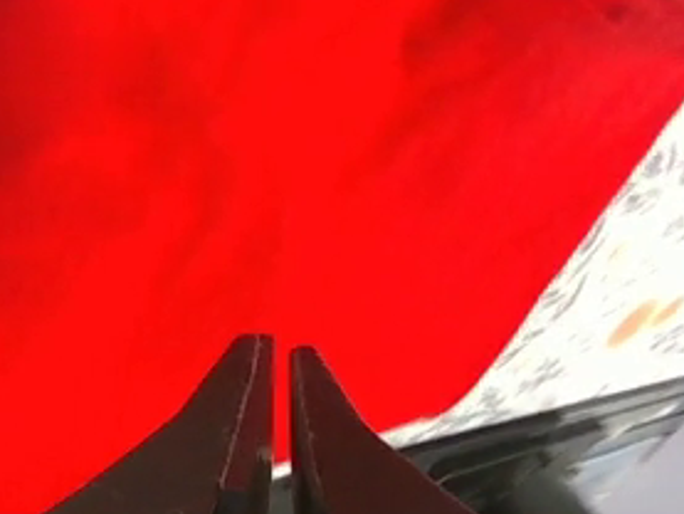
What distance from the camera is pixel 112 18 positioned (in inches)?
5.92

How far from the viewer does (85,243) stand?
7.17 inches

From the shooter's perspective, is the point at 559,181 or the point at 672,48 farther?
the point at 559,181

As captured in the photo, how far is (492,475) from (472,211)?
1.038 ft

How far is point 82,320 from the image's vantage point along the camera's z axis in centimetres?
19.6

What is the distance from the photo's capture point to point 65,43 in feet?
0.484

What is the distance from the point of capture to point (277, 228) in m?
0.216

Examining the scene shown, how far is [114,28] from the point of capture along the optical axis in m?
0.152

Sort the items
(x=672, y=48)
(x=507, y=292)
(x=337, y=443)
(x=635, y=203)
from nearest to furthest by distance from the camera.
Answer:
(x=337, y=443), (x=672, y=48), (x=507, y=292), (x=635, y=203)

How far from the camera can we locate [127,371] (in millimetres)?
217

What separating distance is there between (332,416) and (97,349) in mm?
110

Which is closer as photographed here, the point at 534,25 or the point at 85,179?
the point at 85,179

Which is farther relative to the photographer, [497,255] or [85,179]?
[497,255]

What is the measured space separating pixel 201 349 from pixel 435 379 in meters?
0.121

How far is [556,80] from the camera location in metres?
0.239

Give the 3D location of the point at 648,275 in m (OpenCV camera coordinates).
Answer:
(0.146, 0.009, 0.472)

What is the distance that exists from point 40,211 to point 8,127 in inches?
0.81

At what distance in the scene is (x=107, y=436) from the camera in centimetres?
22.6

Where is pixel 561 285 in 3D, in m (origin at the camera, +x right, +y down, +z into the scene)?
(0.090, 0.012, 0.407)

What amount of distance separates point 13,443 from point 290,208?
3.12 inches

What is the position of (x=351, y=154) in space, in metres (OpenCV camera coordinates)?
(0.002, -0.023, 0.214)

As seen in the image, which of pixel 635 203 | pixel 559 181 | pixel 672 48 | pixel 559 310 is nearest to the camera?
pixel 672 48

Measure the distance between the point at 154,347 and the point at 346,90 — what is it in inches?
2.84
